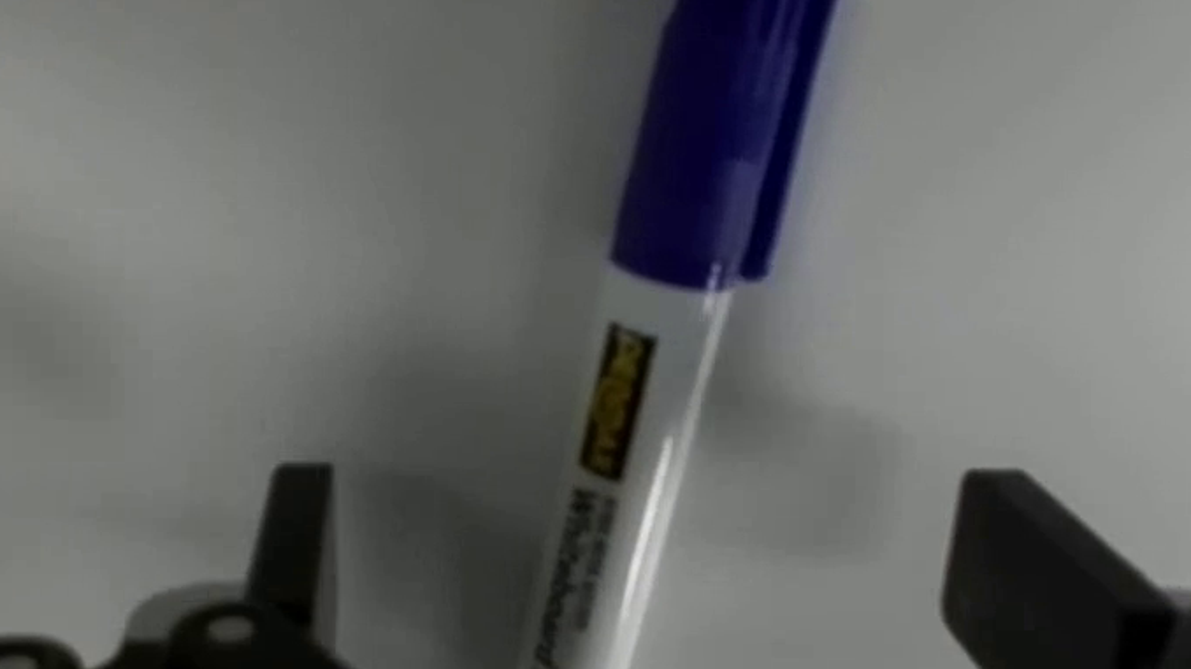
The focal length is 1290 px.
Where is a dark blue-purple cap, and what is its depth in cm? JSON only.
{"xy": [752, 9], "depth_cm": 14.1}
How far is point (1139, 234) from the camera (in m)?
0.161
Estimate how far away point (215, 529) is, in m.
0.179
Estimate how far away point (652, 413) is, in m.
0.155
